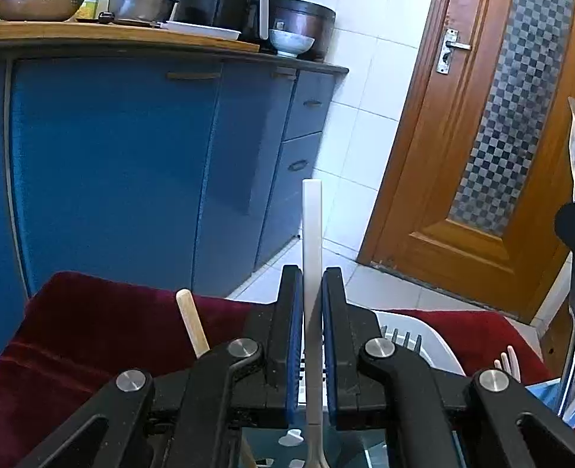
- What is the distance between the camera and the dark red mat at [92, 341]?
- 28.9 centimeters
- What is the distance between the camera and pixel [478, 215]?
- 134.3 centimeters
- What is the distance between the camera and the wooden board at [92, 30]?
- 38.7 centimeters
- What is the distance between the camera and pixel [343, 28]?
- 128.9 centimeters
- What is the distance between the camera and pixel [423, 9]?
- 113.0 centimeters
